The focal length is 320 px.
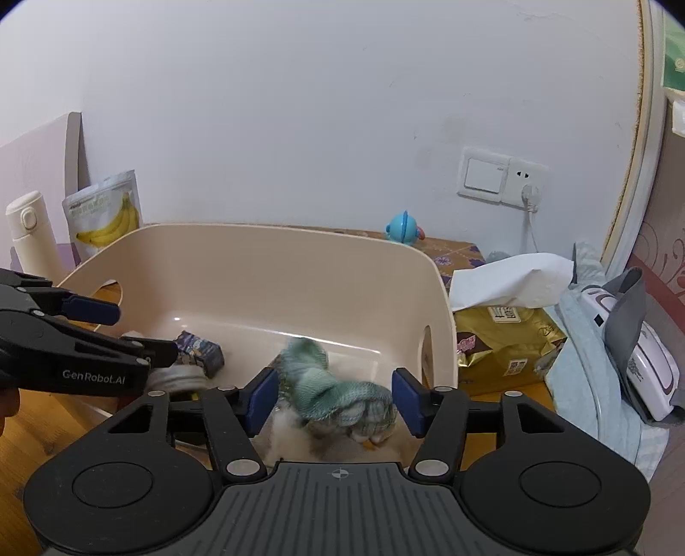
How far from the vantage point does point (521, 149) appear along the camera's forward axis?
456 mm

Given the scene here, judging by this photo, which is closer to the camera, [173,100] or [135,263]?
[135,263]

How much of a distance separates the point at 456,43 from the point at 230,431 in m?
0.58

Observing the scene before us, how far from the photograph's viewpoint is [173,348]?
0.19m

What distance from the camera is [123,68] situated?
0.39 metres

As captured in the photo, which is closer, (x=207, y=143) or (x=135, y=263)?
(x=135, y=263)

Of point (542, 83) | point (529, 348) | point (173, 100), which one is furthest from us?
point (173, 100)

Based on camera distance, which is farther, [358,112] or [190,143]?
[190,143]

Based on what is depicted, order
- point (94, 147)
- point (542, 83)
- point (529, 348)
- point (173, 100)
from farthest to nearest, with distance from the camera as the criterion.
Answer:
point (94, 147) → point (173, 100) → point (542, 83) → point (529, 348)

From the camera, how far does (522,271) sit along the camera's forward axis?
0.25 metres

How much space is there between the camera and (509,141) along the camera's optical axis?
452mm

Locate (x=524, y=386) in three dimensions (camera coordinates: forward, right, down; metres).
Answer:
(0.286, 0.192, 0.089)

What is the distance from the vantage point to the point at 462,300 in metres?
0.27

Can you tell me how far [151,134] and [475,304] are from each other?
62.3 cm

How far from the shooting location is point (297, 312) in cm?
31.4

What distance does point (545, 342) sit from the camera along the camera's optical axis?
0.26 m

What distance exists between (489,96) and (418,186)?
21.2 cm

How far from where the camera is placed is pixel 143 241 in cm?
28.2

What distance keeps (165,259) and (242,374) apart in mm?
147

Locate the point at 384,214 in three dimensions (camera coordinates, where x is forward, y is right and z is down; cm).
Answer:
(55.9, 8.0, -15.7)

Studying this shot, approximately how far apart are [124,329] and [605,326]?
60.8cm

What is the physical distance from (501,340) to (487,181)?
370mm

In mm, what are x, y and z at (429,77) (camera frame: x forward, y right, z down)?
(409, 144, -360)
